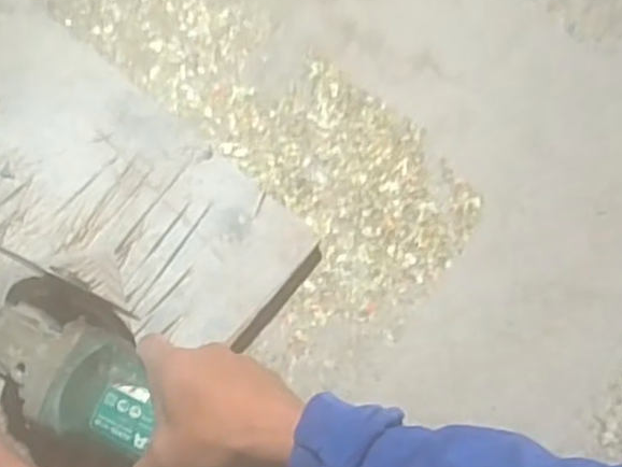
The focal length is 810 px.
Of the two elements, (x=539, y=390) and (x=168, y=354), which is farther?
(x=539, y=390)

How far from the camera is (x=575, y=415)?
0.63 meters

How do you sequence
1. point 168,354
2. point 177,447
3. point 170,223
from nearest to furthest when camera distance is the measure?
point 177,447
point 168,354
point 170,223

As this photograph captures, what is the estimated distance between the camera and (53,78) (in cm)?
61.4

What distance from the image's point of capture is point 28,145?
595mm

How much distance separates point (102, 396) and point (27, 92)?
0.27 m

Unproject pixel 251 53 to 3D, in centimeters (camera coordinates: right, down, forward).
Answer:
(-5.1, -14.4, 67.3)

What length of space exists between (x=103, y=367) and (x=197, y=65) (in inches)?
11.48

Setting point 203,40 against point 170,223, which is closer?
point 170,223

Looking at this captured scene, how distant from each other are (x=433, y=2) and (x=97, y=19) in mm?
274

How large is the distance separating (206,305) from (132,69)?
20.6 centimetres

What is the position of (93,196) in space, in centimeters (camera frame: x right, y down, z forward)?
(-16.4, -2.8, 59.5)

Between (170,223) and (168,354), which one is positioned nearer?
(168,354)

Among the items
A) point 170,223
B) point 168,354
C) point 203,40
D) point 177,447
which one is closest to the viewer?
point 177,447

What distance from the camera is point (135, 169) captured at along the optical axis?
607 millimetres

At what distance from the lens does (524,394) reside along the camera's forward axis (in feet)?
2.05

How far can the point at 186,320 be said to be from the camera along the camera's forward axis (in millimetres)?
578

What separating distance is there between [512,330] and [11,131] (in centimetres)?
41.0

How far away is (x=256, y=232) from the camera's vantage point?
1.991 ft

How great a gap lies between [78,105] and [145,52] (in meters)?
0.08

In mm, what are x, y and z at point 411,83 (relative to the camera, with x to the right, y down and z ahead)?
(77, -118, 685)

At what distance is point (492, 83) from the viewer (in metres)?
0.69

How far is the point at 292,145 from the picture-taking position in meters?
0.66
